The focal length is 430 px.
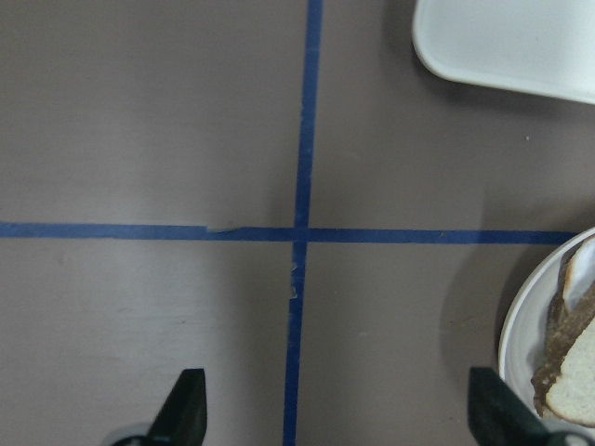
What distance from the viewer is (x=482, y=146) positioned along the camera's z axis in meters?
0.297

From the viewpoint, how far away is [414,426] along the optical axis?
1.103 feet

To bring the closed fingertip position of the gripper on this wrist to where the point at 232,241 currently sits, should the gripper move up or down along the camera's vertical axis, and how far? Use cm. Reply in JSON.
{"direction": "up", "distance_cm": 4.6}

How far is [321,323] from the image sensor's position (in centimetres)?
31.2

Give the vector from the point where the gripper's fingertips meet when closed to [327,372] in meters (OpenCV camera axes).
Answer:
(0.008, 0.052, 0.160)

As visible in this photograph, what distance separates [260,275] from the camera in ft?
0.987

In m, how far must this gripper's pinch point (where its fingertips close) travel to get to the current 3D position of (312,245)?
0.146

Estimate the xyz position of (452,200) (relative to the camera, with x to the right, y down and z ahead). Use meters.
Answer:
(0.107, -0.017, 0.303)

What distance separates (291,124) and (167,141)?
0.080 meters

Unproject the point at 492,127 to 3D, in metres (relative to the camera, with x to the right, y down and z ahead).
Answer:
(0.132, -0.066, 0.295)

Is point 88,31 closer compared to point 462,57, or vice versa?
point 88,31

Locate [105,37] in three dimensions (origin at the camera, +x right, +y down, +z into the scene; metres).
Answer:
(-0.118, -0.114, 0.262)

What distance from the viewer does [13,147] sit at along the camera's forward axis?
0.270 metres

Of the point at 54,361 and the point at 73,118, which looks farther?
the point at 54,361

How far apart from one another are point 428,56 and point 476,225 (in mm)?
121

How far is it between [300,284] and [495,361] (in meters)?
0.165

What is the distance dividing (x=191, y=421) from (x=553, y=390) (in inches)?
11.54

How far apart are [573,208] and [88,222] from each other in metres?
0.338

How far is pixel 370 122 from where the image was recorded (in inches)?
11.28

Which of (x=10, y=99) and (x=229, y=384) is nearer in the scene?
(x=10, y=99)

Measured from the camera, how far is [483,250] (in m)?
0.312

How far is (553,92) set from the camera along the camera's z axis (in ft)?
0.944

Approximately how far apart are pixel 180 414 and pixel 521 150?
0.281 meters

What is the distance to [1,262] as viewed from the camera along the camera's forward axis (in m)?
0.283

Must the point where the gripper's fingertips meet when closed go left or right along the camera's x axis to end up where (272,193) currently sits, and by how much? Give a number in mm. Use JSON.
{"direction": "left", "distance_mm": 31}

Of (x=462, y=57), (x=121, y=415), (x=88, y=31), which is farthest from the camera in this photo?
(x=121, y=415)

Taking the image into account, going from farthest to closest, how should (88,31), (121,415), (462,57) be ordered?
(121,415)
(462,57)
(88,31)
